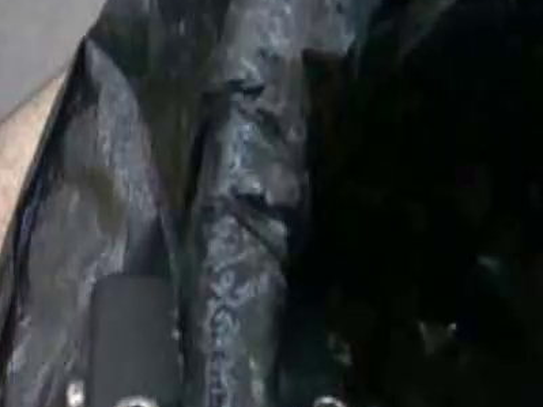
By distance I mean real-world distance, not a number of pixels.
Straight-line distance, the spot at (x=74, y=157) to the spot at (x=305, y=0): 2 inches.
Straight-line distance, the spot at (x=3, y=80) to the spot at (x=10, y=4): 2 inches.
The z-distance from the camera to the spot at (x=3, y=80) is 22 inches.
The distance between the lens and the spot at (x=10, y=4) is 21 inches.
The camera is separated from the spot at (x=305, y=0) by 5 inches.
